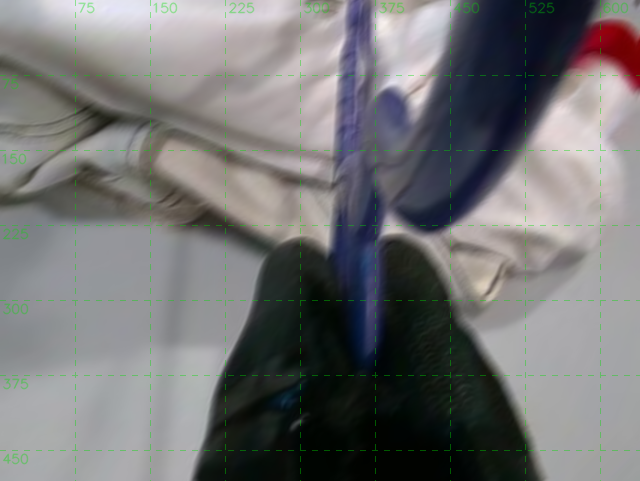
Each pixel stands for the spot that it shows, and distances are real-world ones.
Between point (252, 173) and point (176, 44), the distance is 6.6 centimetres.
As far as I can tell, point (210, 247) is 25.4 centimetres from the camera.
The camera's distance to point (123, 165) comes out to 21.2 centimetres.
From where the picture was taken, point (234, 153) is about 22.2 centimetres away.
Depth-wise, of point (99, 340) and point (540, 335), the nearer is point (99, 340).
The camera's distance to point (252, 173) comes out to 23.4 centimetres.
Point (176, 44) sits 18.5 centimetres from the camera.
